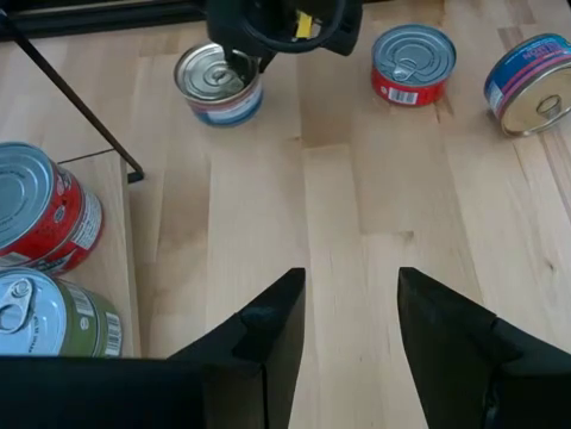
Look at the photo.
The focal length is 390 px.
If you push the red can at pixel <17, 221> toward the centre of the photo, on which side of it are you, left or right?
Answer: left
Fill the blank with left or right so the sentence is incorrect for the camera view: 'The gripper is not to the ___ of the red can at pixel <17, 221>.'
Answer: right
